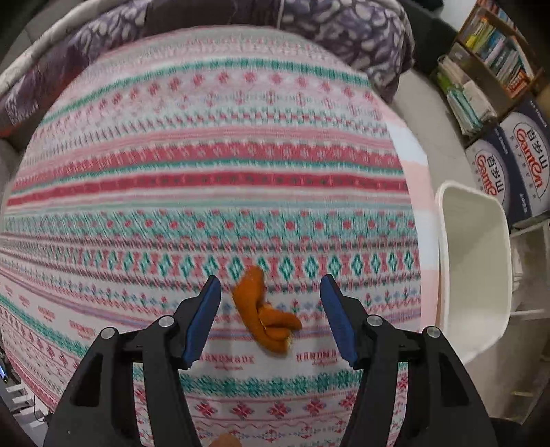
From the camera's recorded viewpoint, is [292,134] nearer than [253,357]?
No

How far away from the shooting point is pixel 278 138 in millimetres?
174

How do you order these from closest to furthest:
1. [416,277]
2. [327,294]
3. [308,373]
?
1. [327,294]
2. [308,373]
3. [416,277]

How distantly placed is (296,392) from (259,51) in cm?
37.0

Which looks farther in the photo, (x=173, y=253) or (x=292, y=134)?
(x=292, y=134)

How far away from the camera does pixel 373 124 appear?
7.49 inches

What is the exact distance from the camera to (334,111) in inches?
7.31

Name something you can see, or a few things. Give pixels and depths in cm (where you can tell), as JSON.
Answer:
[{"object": "orange peel", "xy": [265, 311], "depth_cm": 13.6}, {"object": "patterned tablecloth", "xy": [206, 165], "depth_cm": 16.4}, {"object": "bin", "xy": [481, 268]}]

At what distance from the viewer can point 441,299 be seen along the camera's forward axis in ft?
0.493

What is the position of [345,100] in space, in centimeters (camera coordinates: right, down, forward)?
(8.3, -14.1, 19.4)

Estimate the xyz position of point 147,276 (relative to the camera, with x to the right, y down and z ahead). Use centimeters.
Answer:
(-9.4, 3.7, 13.8)

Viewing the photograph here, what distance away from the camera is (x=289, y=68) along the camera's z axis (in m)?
0.197

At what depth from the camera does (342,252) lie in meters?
0.153

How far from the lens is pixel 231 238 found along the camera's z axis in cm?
15.1

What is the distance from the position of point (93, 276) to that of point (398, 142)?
0.328m

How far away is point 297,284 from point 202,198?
9.5 centimetres

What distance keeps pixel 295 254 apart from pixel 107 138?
231 mm

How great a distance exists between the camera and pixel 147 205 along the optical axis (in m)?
0.152
